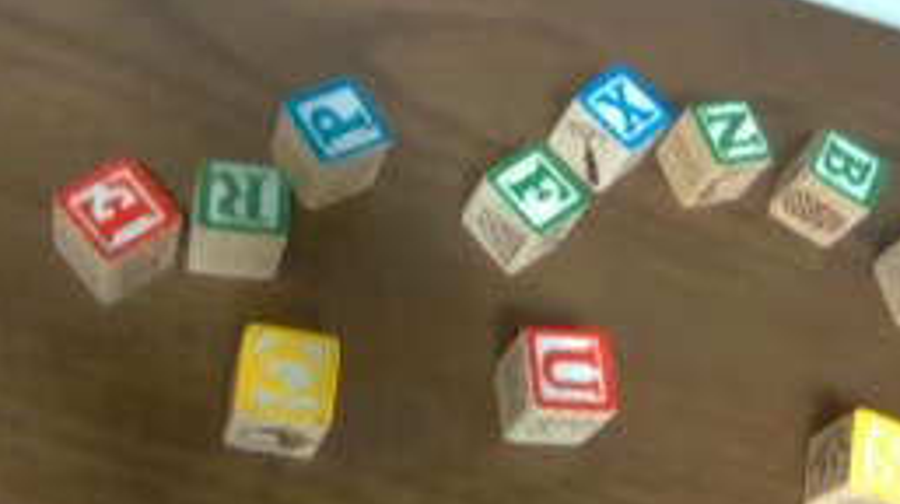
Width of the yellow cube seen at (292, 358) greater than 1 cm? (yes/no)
yes

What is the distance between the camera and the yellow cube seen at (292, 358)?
35.3 cm

